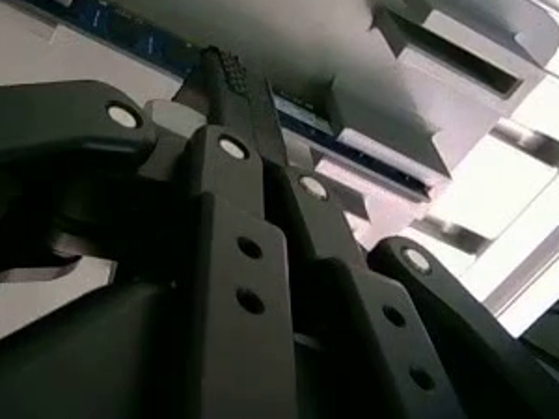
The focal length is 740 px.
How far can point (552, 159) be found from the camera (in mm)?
242

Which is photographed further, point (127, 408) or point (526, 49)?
point (526, 49)

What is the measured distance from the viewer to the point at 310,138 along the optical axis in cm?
19.4

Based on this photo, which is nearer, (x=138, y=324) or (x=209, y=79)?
(x=138, y=324)

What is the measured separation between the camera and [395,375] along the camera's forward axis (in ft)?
0.29

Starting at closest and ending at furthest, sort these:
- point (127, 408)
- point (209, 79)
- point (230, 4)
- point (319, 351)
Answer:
point (127, 408)
point (319, 351)
point (209, 79)
point (230, 4)

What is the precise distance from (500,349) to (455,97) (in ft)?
0.38

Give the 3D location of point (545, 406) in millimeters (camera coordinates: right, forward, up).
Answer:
(35, 106, -26)

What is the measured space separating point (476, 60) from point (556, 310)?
1.20 meters

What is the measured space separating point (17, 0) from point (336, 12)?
0.274ft

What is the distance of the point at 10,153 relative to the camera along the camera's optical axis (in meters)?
0.09

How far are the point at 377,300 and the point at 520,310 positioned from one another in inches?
7.43

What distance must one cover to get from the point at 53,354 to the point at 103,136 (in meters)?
0.04

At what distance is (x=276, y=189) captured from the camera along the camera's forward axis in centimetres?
13.0

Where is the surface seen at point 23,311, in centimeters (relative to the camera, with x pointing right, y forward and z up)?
(-9.1, 25.7, -3.7)

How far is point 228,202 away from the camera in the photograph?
0.342 ft

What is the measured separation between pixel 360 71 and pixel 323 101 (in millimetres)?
13

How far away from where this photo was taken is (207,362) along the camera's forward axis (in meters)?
0.07

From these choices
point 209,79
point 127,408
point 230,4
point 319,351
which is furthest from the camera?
point 230,4

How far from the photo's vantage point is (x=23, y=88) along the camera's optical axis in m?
0.11

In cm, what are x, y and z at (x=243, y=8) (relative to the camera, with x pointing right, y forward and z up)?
(-1.0, 19.4, 5.4)

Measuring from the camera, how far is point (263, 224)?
0.10 meters

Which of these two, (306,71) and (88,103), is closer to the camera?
(88,103)
